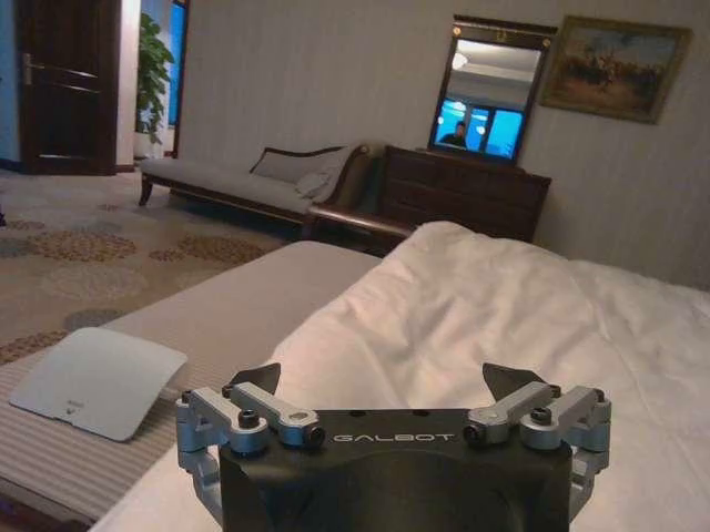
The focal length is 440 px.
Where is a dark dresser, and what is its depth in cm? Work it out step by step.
Pixel: (496, 200)
Edge pixels: (383, 181), (542, 207)
Size in pixels = √((542 - 383)² + (207 - 181)²) = 161 px
Physical size ≈ 111.3 cm
Depth = focal length · physical size / size in pixels = 440 · 111.3 / 161 = 304.2 cm
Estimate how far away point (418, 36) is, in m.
3.38
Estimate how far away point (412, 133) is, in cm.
356.3
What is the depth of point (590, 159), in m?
3.26
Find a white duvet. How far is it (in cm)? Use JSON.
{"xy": [459, 299], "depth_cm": 83.1}
